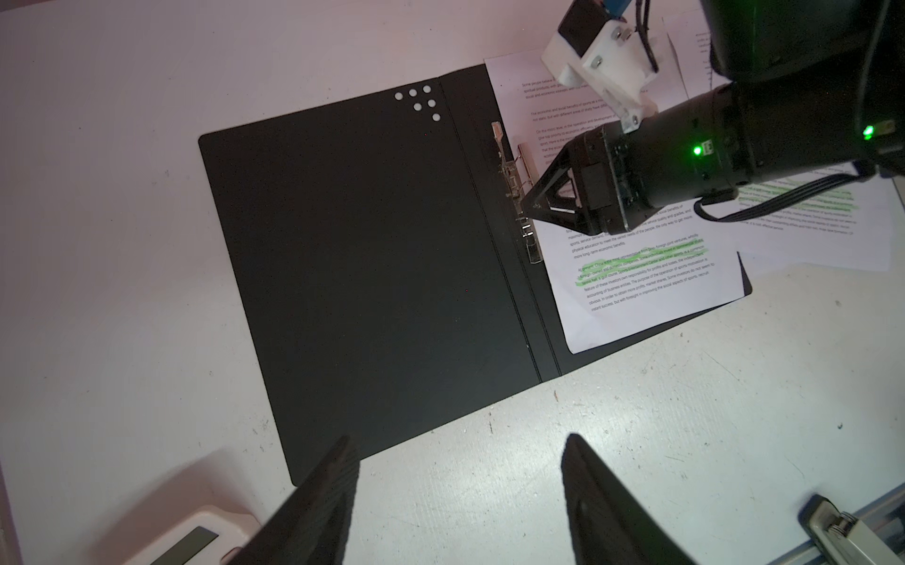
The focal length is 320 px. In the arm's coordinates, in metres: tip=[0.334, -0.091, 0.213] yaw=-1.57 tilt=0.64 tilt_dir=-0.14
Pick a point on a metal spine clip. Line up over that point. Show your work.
Metal spine clip: at (507, 165)
Going straight down, the gripper lands at: (428, 376)
Offset right in the image ≈ 0.078 m
Offset up in the image ≈ 0.195 m
Image right, in the arm's axes = (cos(yaw), sin(yaw)) = (cos(-1.57), sin(-1.57)) = (0.001, -1.000)
Image up, in the arm's axes = (-sin(yaw), cos(yaw)) = (1.000, 0.001)
Move = offset right * image right + offset up * image up = 0.078 * (0.001, -1.000) + 0.195 * (1.000, 0.001) = (0.195, -0.078) m
Target = tip + move = (0.334, -0.091) + (0.195, -0.078) = (0.529, -0.169) m
Distance to move = sqrt(0.195^2 + (-0.078)^2) = 0.210 m
Lined up before the move (within 0.02 m)? 0.210 >= 0.02, so no
